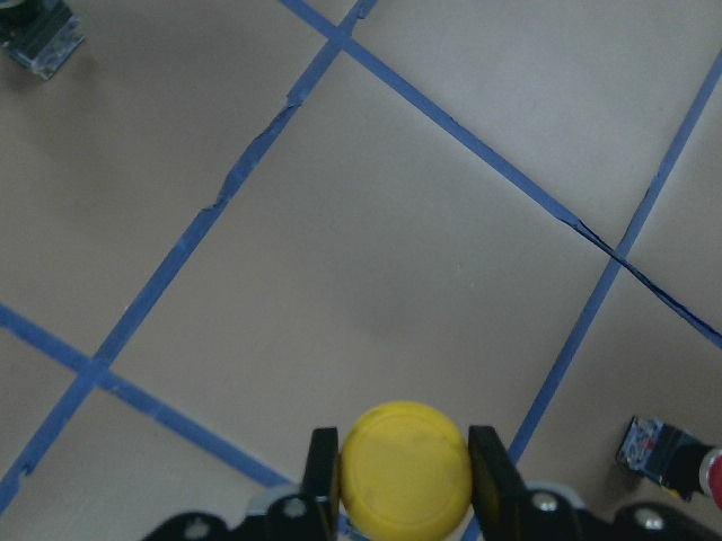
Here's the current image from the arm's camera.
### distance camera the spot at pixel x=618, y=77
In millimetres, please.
around 385 mm

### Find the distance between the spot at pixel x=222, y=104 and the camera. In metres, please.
around 0.30 m

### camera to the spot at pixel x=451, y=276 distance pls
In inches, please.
around 13 in

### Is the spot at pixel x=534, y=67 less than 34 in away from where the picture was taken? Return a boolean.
true

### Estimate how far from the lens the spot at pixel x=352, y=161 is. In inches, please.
around 13 in

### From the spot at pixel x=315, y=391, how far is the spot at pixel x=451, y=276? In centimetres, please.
around 11 cm

